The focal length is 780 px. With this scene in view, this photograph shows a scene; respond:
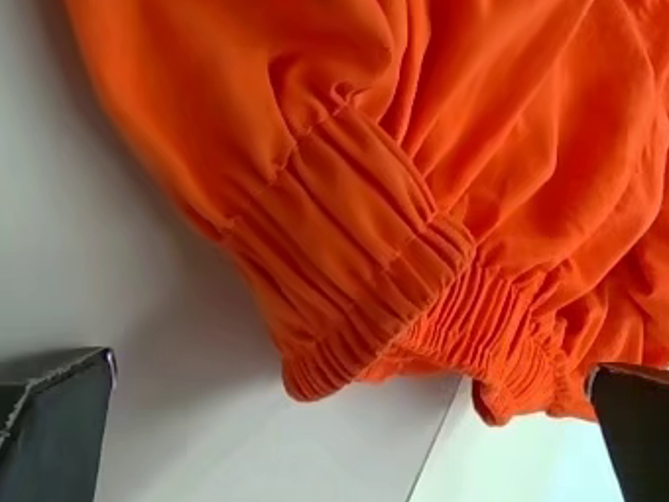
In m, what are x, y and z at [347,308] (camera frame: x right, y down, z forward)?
(0.002, 0.008, 0.106)

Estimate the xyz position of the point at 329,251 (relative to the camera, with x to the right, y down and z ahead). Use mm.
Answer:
(-1, 0, 104)

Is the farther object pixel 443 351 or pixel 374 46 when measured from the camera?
pixel 443 351

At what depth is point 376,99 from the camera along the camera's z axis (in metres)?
0.10

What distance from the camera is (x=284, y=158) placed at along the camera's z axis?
9.9 centimetres

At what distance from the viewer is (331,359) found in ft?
0.34

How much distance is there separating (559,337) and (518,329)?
35 mm

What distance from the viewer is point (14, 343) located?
95mm

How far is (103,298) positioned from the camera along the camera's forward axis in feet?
0.35

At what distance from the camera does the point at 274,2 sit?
9.2 cm

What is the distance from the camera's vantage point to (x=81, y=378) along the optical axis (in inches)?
3.15

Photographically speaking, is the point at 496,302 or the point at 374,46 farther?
the point at 496,302

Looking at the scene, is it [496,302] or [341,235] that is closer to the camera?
[341,235]

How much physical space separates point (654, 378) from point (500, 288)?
0.216ft

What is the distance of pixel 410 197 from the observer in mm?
103

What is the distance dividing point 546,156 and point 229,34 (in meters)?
0.07

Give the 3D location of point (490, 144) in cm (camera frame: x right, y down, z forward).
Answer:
(2.6, -1.7, 13.2)

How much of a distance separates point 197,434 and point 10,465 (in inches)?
2.53

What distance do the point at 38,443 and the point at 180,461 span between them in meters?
0.06

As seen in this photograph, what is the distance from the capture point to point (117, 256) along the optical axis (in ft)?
0.35

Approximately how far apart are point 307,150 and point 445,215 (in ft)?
0.07
